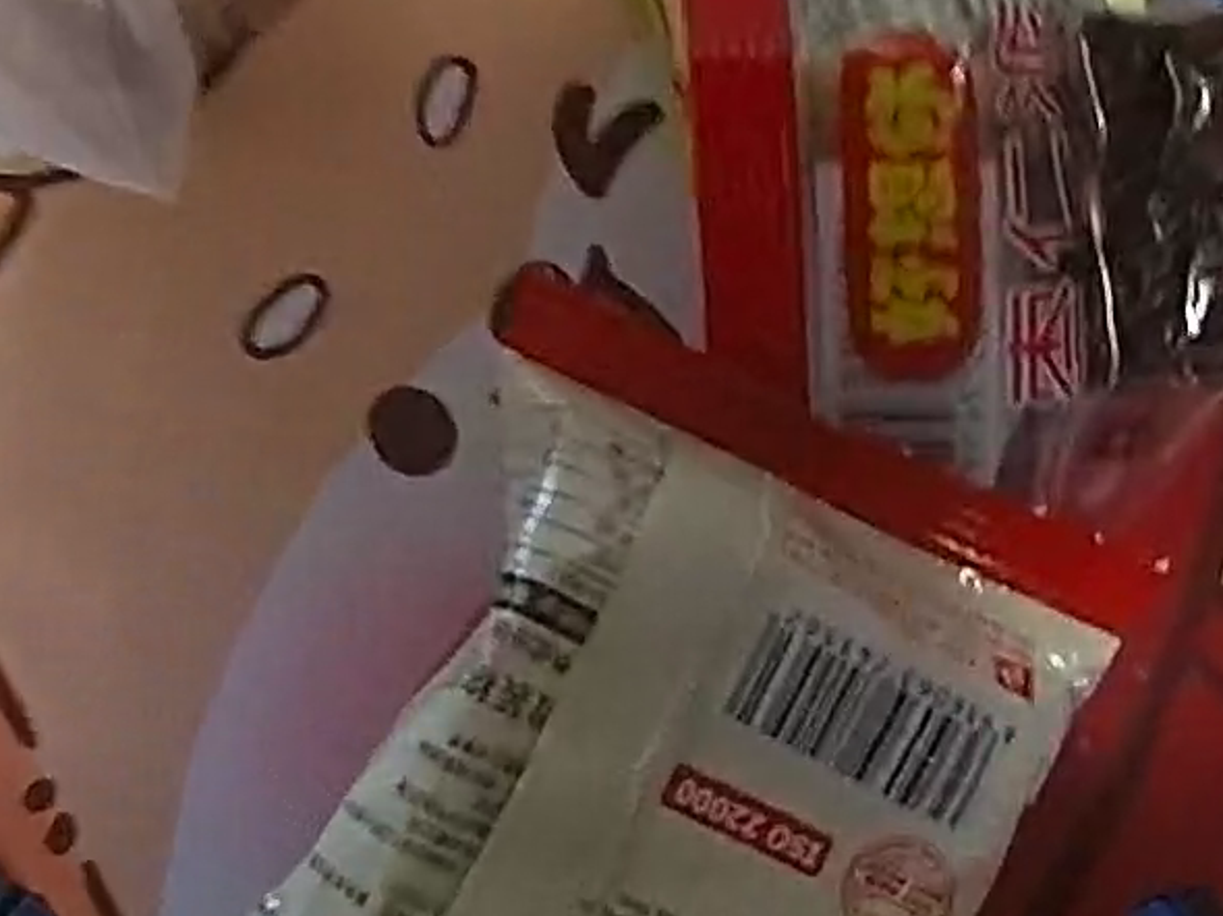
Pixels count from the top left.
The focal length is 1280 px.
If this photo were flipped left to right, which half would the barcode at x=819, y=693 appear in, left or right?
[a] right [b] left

b

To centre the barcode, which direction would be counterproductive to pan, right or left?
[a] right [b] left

b

